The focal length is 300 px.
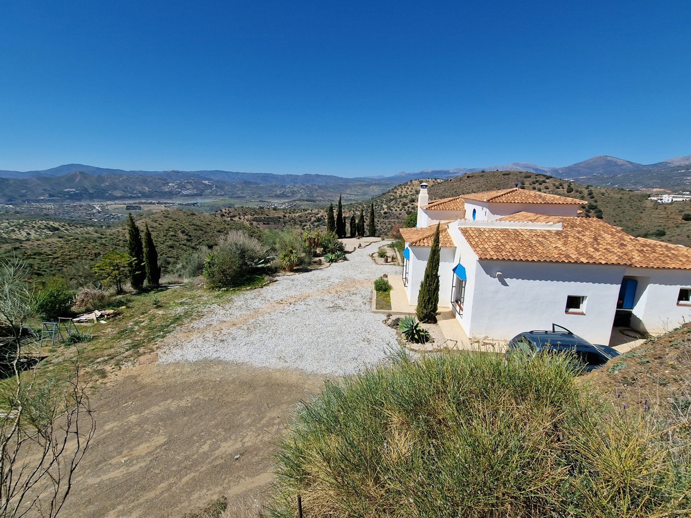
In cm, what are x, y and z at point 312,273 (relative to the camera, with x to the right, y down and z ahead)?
(-208, 91, 1938)

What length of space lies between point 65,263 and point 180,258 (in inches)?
318

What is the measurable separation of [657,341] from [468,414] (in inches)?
277

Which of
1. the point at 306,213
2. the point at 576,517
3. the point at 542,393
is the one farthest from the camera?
the point at 306,213

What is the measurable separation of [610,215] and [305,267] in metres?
35.3

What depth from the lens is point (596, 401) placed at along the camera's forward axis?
9.89 ft

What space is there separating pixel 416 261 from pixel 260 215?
5311cm

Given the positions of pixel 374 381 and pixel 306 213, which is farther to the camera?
pixel 306 213

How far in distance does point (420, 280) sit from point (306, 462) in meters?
10.7

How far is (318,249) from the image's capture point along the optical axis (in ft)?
78.0

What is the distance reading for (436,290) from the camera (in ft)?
37.3

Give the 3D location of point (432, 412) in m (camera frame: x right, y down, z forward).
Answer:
(0.91, 1.60, 3.16)

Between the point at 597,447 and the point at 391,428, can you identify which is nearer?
the point at 597,447

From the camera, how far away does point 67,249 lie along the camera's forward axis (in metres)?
26.7

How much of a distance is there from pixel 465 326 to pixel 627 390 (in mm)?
5793

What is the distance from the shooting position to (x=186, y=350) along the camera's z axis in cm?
1017

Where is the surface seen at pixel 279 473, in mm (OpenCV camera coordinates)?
(-755, 2463, 3486)

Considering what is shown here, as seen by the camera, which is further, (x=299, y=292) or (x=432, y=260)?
(x=299, y=292)

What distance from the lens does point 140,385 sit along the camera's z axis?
27.2 feet

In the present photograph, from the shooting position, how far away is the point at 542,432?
261 cm

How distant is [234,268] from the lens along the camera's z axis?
1680 centimetres

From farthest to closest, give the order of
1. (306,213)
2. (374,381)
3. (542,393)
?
1. (306,213)
2. (374,381)
3. (542,393)

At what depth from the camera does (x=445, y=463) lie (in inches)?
100.0
